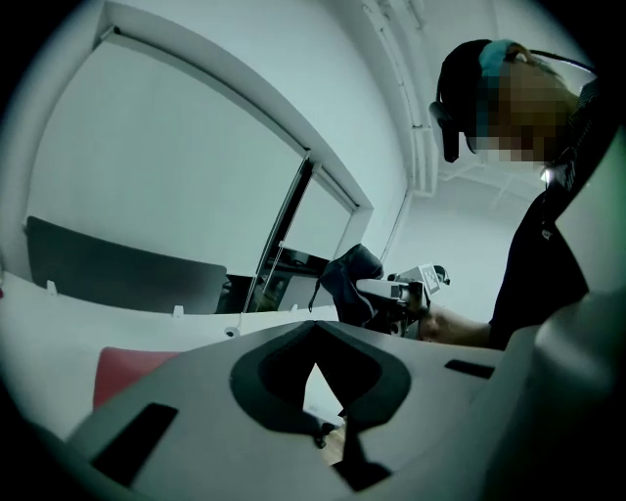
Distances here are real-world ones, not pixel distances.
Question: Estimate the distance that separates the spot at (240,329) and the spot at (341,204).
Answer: I get 94.2 centimeters.

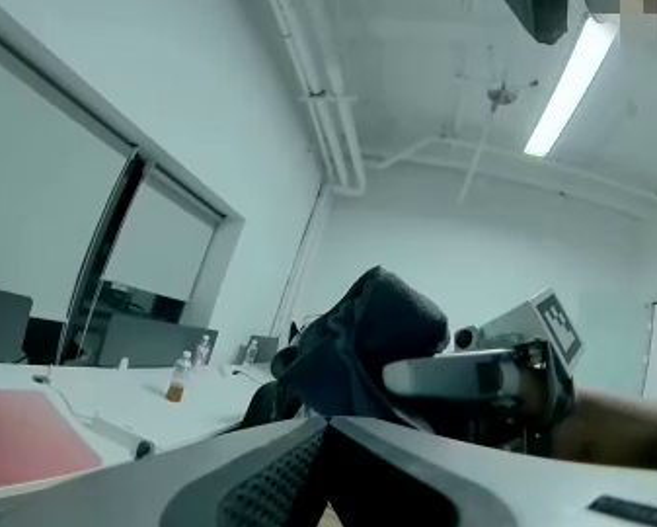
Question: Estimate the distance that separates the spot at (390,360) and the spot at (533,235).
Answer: I get 271.8 centimeters.

